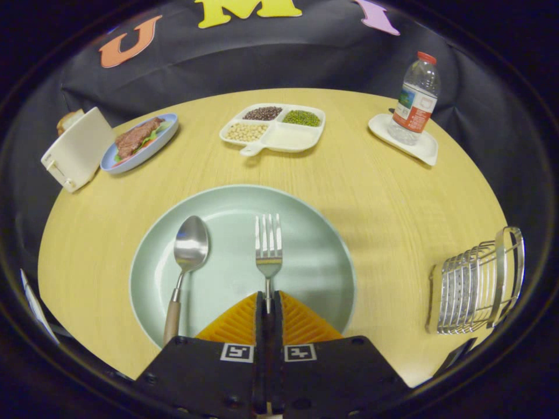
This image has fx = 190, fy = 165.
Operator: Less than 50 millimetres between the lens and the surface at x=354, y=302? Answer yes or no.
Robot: no
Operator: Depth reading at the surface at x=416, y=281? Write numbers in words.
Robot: one hundred forty-three millimetres
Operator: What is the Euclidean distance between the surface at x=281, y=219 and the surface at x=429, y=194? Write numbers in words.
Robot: two hundred twenty-three millimetres
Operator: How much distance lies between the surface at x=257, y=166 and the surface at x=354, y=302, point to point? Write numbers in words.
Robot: two hundred fifteen millimetres
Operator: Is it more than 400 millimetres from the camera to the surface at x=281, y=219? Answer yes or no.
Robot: no
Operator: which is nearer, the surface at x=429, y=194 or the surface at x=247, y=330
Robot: the surface at x=247, y=330
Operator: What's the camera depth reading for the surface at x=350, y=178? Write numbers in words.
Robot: two hundred twenty-seven millimetres
